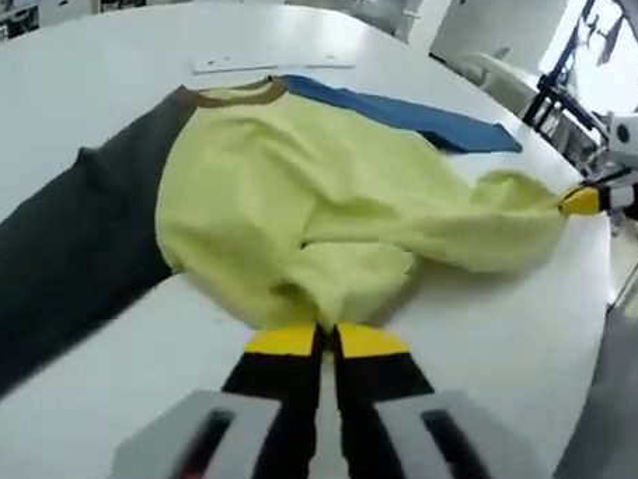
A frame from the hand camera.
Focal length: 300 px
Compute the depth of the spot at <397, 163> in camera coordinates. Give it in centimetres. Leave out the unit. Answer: 28.2
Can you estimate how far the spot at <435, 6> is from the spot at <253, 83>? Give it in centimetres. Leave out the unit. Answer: 459.1
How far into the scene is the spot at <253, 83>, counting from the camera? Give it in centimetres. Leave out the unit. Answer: 32.7
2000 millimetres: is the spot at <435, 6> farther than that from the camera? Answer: Yep.
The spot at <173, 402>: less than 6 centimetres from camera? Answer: Nope.
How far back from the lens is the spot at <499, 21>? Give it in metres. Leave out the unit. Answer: 3.052
